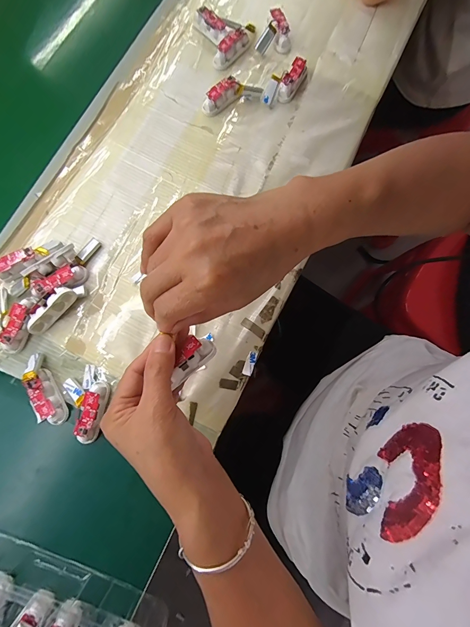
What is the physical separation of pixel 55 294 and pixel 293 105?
382mm

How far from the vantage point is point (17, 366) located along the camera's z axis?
13.46 inches

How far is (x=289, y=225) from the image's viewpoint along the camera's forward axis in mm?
209

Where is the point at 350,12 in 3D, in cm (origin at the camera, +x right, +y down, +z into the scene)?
(16.6, -43.3, 44.4)

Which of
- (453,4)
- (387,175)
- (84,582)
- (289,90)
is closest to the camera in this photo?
(387,175)

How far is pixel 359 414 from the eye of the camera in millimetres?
359

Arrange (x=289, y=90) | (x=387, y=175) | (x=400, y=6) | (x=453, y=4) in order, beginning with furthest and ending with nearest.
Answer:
1. (x=453, y=4)
2. (x=400, y=6)
3. (x=289, y=90)
4. (x=387, y=175)

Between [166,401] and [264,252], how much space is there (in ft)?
0.418

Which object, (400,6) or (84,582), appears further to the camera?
(400,6)

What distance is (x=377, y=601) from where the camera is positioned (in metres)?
0.214

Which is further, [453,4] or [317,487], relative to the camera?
[453,4]

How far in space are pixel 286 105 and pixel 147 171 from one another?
0.205m

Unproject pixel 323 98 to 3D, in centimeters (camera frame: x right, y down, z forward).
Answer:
(11.8, -28.7, 41.2)

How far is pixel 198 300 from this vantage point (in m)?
0.195

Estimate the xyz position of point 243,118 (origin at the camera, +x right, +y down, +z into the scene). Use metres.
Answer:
(0.011, -0.259, 0.410)

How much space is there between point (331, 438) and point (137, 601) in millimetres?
254

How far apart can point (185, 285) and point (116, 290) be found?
196 mm

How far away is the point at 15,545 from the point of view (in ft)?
0.996

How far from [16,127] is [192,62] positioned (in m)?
0.315

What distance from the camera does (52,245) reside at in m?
0.357

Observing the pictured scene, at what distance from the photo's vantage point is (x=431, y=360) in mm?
384

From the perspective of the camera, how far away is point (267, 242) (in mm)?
203

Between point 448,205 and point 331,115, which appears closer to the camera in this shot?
point 448,205
